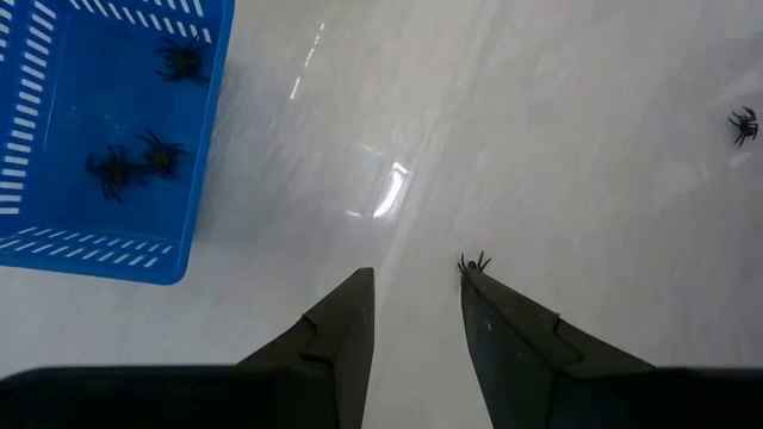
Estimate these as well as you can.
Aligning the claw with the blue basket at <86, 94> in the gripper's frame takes 187 mm left and 47 mm up.
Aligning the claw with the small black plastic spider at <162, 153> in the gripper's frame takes 147 mm left and 13 mm up.
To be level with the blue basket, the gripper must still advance 140 mm.
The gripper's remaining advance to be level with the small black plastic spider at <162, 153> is 138 mm.
